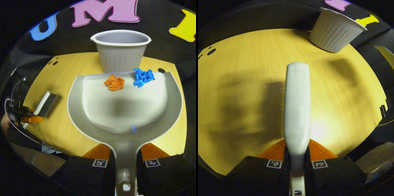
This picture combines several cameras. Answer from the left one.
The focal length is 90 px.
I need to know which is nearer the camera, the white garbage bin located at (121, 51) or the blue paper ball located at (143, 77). blue paper ball
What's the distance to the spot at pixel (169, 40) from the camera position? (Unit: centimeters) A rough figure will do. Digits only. 25
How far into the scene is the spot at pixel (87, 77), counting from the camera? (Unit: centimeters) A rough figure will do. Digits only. 19
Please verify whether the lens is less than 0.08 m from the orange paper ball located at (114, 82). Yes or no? No.
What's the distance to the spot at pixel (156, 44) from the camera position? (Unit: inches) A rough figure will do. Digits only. 13
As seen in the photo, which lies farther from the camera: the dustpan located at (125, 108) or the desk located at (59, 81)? desk
